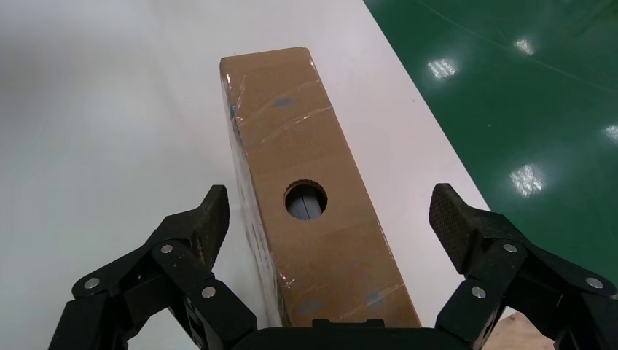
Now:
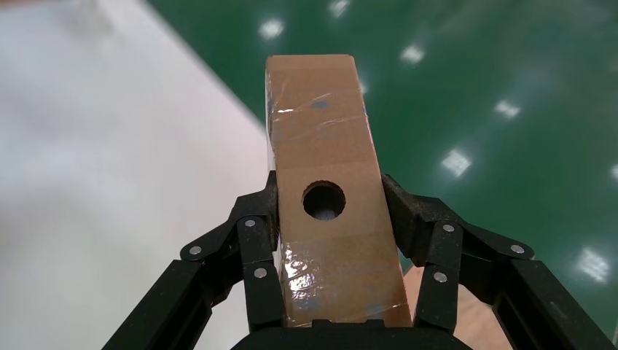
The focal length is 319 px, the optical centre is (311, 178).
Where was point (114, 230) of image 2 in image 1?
[194, 100]
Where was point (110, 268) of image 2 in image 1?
[180, 142]
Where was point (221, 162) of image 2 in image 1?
[336, 59]
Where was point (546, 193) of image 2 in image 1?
out of view
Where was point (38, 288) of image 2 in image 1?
[100, 138]
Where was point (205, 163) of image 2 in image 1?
[316, 55]
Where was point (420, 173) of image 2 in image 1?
[599, 149]
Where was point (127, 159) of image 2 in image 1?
[227, 25]
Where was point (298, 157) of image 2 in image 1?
moved
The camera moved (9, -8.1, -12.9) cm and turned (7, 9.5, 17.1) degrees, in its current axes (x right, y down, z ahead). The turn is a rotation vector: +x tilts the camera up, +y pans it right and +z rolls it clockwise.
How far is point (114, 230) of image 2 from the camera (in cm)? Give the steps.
In image 1: (194, 100)
Lens distortion: small
With the camera's turn undone = (194, 100) rotated by (-7, -9.5, -17.1) degrees = (119, 183)
Disparity in y = 183 − 230 = -47 px
Pixels from centre = 183 − 178 = 5 px
Depth = (focal length × move down − pixels from centre × move ahead) ÷ disparity = (319 × (-8.1) − 5 × (-12.9)) ÷ (-47) = (-2583.9 − (-64.5)) ÷ (-47) = -2519.4 ÷ (-47) = 53.6 cm
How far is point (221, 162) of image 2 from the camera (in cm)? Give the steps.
In image 1: (336, 59)
Lens distortion: small
With the camera's turn undone = (336, 59) rotated by (-7, -9.5, -17.1) degrees = (254, 106)
Disparity in y = 106 − 162 = -56 px
Pixels from centre = 106 − 178 = -72 px
Depth = (focal length × move down − pixels from centre × move ahead) ÷ disparity = (319 × (-8.1) − (-72) × (-12.9)) ÷ (-56) = (-2583.9 − 928.8) ÷ (-56) = -3512.7 ÷ (-56) = 62.7 cm
